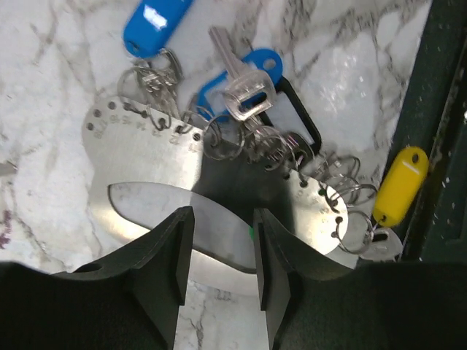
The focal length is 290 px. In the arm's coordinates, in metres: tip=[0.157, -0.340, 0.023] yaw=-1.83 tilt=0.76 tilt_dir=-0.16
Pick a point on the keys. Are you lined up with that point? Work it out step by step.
Keys: pixel (241, 87)
Where the gripper would land if lowered vertically: (225, 210)
Offset right in the picture ≈ 0.010 m
Offset up in the picture ≈ 0.064 m
Picture right, in the arm's axes = (cos(yaw), sin(yaw)) = (cos(-1.83), sin(-1.83)) = (-0.256, -0.967)
Picture up, in the arm's axes = (-sin(yaw), cos(yaw)) = (0.967, -0.256)
Move = offset right · picture right + offset up · picture up = 0.010 · (-0.256, -0.967) + 0.064 · (0.967, -0.256) = (0.059, -0.026) m
Goal = tip + move = (0.157, -0.340) + (0.059, -0.026) = (0.216, -0.366) m
Length of the move = √(0.059² + (-0.026)²) = 0.064 m
Lined up (within 0.02 m)? 0.064 ≥ 0.02, so no
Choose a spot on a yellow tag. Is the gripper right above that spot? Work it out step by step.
Yellow tag: pixel (400, 182)
Where the gripper would land if lowered vertically: (225, 210)
Offset right in the picture ≈ 0.096 m
Offset up in the picture ≈ 0.015 m
Picture right, in the arm's axes = (cos(yaw), sin(yaw)) = (cos(-1.83), sin(-1.83)) = (-0.256, -0.967)
Picture up, in the arm's axes = (-sin(yaw), cos(yaw)) = (0.967, -0.256)
Move = offset right · picture right + offset up · picture up = 0.096 · (-0.256, -0.967) + 0.015 · (0.967, -0.256) = (-0.010, -0.097) m
Goal = tip + move = (0.157, -0.340) + (-0.010, -0.097) = (0.147, -0.437) m
Length of the move = √((-0.010)² + (-0.097)²) = 0.098 m
Lined up (within 0.02 m)? 0.098 ≥ 0.02, so no
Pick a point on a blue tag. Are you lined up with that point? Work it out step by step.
Blue tag: pixel (157, 22)
Where the gripper would land if lowered vertically: (225, 210)
Offset right in the picture ≈ -0.033 m
Offset up in the picture ≈ 0.098 m
Picture right, in the arm's axes = (cos(yaw), sin(yaw)) = (cos(-1.83), sin(-1.83)) = (-0.256, -0.967)
Picture up, in the arm's axes = (-sin(yaw), cos(yaw)) = (0.967, -0.256)
Move = offset right · picture right + offset up · picture up = -0.033 · (-0.256, -0.967) + 0.098 · (0.967, -0.256) = (0.103, 0.007) m
Goal = tip + move = (0.157, -0.340) + (0.103, 0.007) = (0.260, -0.333) m
Length of the move = √(0.103² + 0.007²) = 0.103 m
Lined up (within 0.02 m)? 0.103 ≥ 0.02, so no
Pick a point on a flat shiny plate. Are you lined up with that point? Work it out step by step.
Flat shiny plate: pixel (139, 157)
Where the gripper would land if lowered vertically: (225, 210)
Offset right in the picture ≈ -0.048 m
Offset up in the picture ≈ 0.030 m
Picture right, in the arm's axes = (cos(yaw), sin(yaw)) = (cos(-1.83), sin(-1.83)) = (-0.256, -0.967)
Picture up, in the arm's axes = (-sin(yaw), cos(yaw)) = (0.967, -0.256)
Move = offset right · picture right + offset up · picture up = -0.048 · (-0.256, -0.967) + 0.030 · (0.967, -0.256) = (0.041, 0.039) m
Goal = tip + move = (0.157, -0.340) + (0.041, 0.039) = (0.198, -0.301) m
Length of the move = √(0.041² + 0.039²) = 0.057 m
Lined up (within 0.02 m)? 0.057 ≥ 0.02, so no
